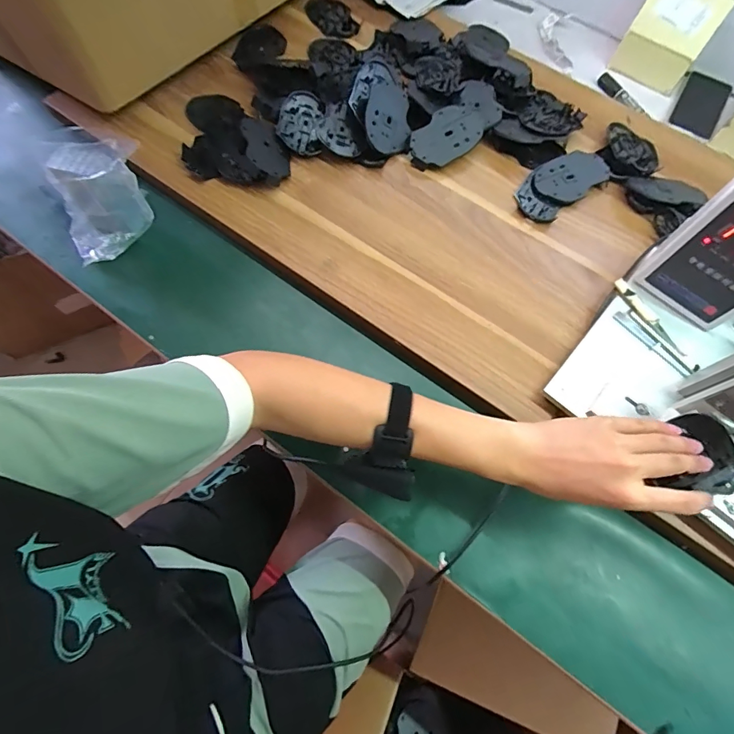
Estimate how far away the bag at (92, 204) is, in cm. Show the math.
Edge pixels: (67, 126), (121, 255)
True span across the view ≈ 17.3 cm
Span in pixels = √((121 - 67)² + (255 - 126)²) = 140 px
Focal length ≈ 420 px
Distance from the camera = focal length × true span / span in pixels = 420 × 17.3 / 140 = 51.9 cm
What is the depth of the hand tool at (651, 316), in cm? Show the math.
Edge pixels: (615, 281), (682, 356)
True span across the view ≈ 12.2 cm
Span in pixels = √((682 - 615)² + (356 - 281)²) = 101 px
Distance from the camera = focal length × true span / span in pixels = 420 × 12.2 / 101 = 50.7 cm
